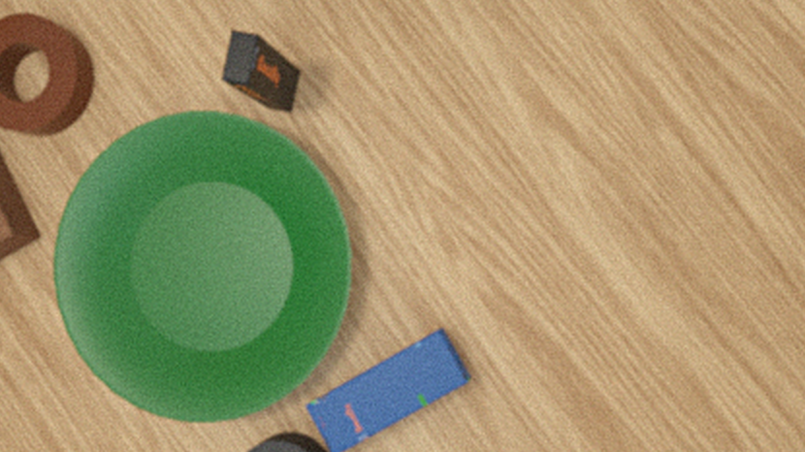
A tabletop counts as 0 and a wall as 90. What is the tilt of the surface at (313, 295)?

27 deg

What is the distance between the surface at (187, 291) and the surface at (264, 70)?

131 mm

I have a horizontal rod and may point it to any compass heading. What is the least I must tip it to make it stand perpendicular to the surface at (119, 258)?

64 deg

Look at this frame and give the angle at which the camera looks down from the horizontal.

81 deg

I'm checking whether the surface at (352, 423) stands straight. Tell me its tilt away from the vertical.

90 deg

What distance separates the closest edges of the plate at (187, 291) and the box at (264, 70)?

9 mm

